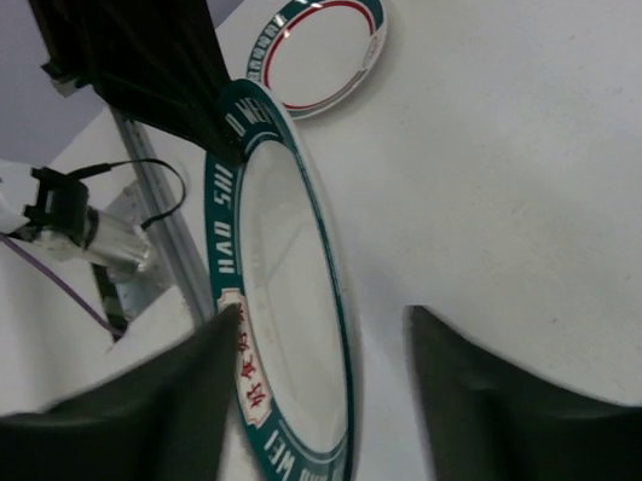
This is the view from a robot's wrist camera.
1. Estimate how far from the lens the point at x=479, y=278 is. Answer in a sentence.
From the viewpoint of this photo, the point at x=479, y=278 is 41.3 cm away.
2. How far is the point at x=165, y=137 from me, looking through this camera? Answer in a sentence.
Measured from the camera, the point at x=165, y=137 is 70.4 cm away.
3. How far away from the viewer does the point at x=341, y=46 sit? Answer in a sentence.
Measured from the camera, the point at x=341, y=46 is 58.4 cm away.
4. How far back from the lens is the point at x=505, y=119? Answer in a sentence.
The range from the camera to the point at x=505, y=119 is 44.7 cm.
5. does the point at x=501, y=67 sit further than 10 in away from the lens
Yep
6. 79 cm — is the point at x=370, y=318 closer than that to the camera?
Yep
